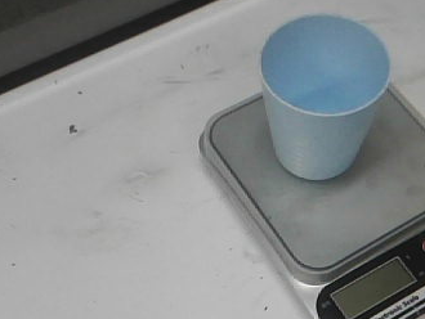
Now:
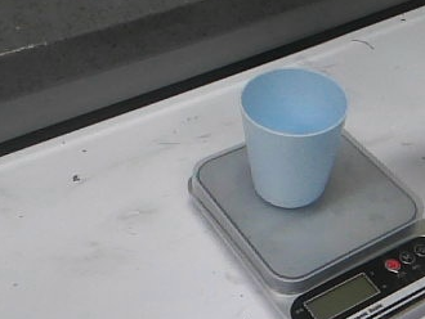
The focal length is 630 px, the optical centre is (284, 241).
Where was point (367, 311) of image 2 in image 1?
[401, 305]
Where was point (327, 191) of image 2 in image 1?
[359, 155]
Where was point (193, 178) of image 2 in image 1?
[205, 137]
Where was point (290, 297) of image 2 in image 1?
[315, 287]
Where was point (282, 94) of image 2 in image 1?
[309, 48]
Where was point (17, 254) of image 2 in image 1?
[12, 225]
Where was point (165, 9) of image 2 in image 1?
out of view
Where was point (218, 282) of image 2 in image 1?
[235, 261]
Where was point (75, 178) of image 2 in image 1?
[72, 128]
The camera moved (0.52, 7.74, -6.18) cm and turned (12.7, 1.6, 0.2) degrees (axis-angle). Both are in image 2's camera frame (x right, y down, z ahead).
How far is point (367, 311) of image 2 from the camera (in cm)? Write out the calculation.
Same point in image 1: (401, 305)
Lens distortion: small
Corrected for the turn = (401, 305) rotated by (-12.7, -1.6, -0.2) degrees = (389, 451)
Parallax in y = 451 - 311 = 140 px
Pixels from centre = 451 - 241 = 210 px
Depth = (focal length × move down - pixels from centre × move ahead) / parallax = (630 × 7.74 - 210 × (-6.18)) / 140 = (4876.2 - (-1297.8)) / 140 = 6174 / 140 = 44.1 cm
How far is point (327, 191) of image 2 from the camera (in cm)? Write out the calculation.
Same point in image 1: (359, 155)
Lens distortion: small
Corrected for the turn = (359, 155) rotated by (-12.7, -1.6, -0.2) degrees = (341, 295)
Parallax in y = 295 - 191 = 104 px
Pixels from centre = 295 - 241 = 54 px
Depth = (focal length × move down - pixels from centre × move ahead) / parallax = (630 × 7.74 - 54 × (-6.18)) / 104 = (4876.2 - (-333.72)) / 104 = 5209.92 / 104 = 50.1 cm
